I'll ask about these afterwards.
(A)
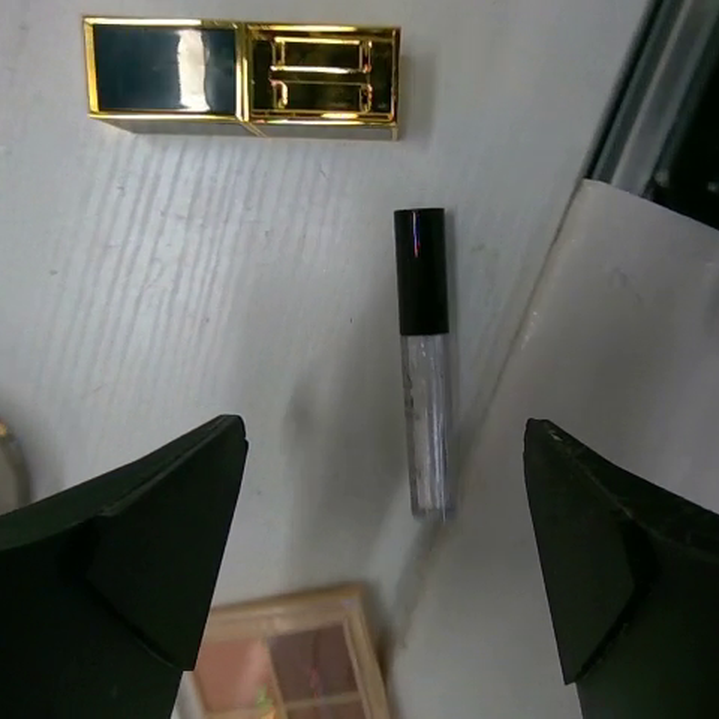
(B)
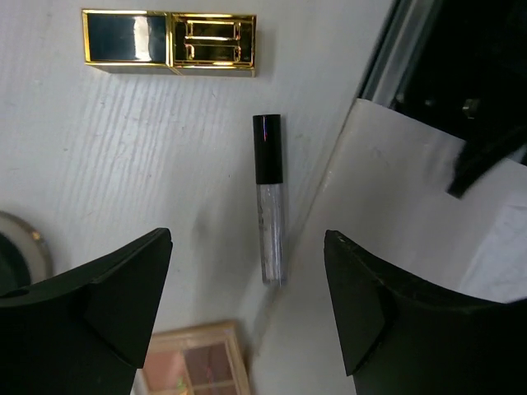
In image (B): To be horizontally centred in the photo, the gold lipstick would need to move right.
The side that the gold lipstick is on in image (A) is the left.
